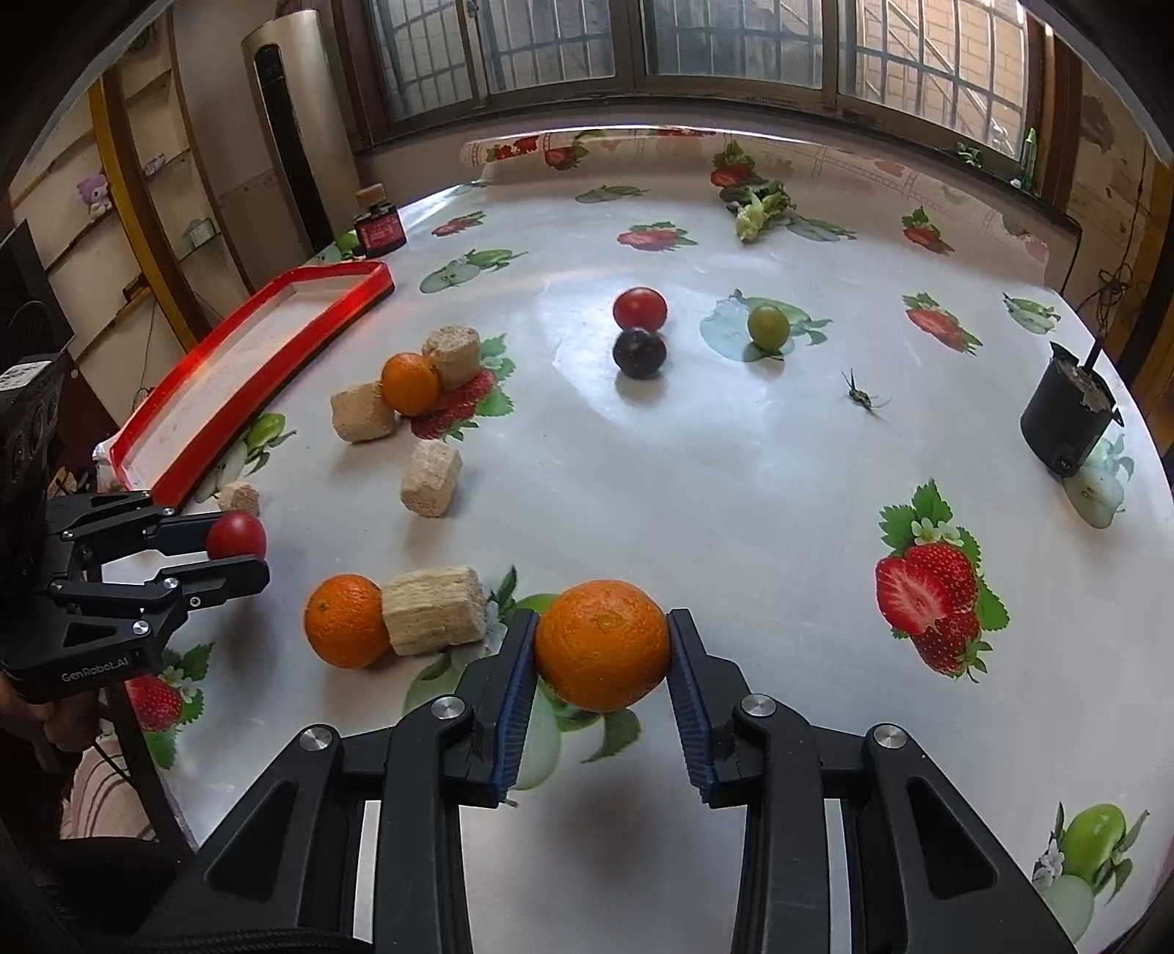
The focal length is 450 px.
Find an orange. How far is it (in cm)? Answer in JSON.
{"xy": [602, 644], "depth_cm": 9.9}
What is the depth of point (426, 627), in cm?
14.2
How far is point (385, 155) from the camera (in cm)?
141.6
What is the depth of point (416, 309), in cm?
32.4
